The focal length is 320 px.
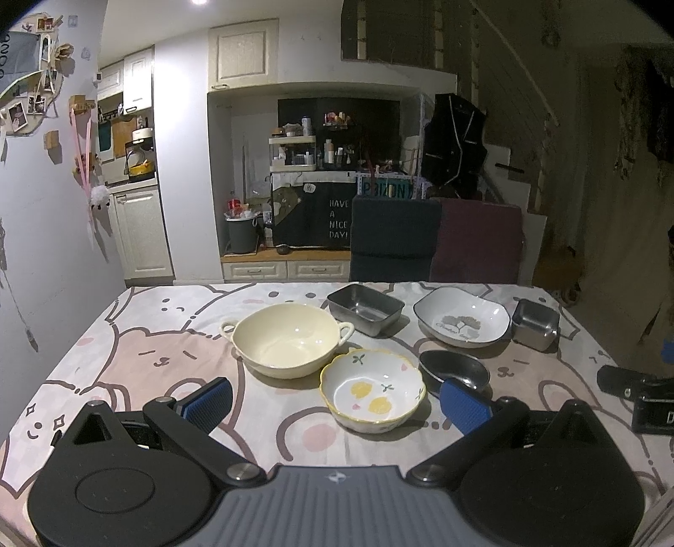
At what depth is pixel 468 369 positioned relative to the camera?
0.492m

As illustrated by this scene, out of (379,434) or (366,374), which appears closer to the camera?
(379,434)

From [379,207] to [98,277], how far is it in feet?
3.956

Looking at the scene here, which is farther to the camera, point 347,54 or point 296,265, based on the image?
point 296,265

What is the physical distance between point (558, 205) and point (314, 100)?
2.456 metres

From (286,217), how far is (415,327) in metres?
1.871

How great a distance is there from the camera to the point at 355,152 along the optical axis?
212.4 cm

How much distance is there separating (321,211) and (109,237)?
1547 millimetres

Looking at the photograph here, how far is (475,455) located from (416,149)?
2.342 metres

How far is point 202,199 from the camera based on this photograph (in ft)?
6.848

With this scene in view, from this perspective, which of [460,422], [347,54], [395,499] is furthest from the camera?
[347,54]

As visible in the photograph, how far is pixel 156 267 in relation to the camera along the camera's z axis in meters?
2.419

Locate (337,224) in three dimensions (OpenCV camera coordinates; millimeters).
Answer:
(24, -628, 2319)

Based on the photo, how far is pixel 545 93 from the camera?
169.1 centimetres

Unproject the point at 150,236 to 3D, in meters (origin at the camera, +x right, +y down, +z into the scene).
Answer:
(-1.544, -0.599, 2.264)

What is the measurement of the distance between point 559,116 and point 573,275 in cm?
154.9

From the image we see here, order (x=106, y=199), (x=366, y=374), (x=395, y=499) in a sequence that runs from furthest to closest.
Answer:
(x=106, y=199) > (x=366, y=374) > (x=395, y=499)

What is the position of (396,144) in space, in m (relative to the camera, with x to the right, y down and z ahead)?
(0.516, -1.342, 2.306)

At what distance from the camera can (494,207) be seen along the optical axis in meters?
1.981

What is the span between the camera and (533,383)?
48.6 cm

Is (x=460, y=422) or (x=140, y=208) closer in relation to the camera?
(x=460, y=422)

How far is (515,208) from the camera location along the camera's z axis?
2015mm

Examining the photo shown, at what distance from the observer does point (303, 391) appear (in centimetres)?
49.6
